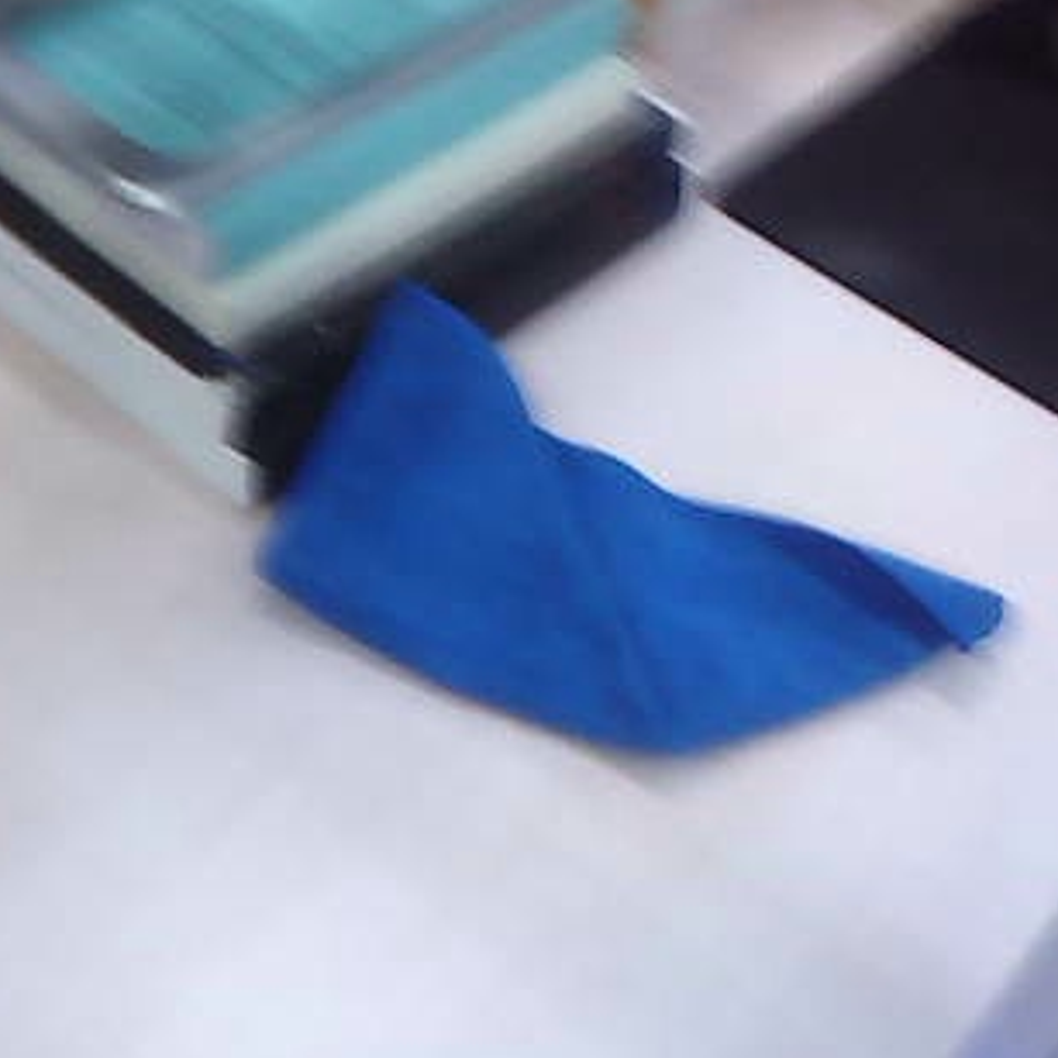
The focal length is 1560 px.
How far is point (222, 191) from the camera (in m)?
0.563
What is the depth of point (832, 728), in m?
0.586
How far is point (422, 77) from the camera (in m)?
0.617
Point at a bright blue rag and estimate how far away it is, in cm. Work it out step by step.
Pixel: (515, 563)
Endpoints: (321, 427), (839, 702)
Apparent size = √((839 - 321)² + (702 - 427)²) = 586 px
True size ≈ 22.1 cm
Depth = focal length · true size / apparent size = 1560 · 22.1 / 586 = 58.8 cm
